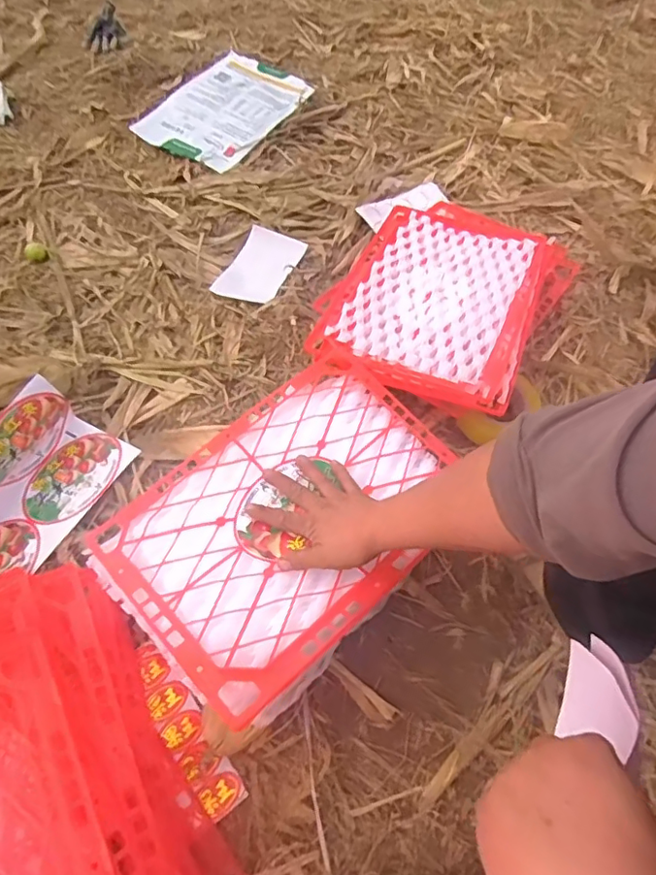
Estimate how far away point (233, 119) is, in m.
1.303
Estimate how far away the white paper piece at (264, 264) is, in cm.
107.1
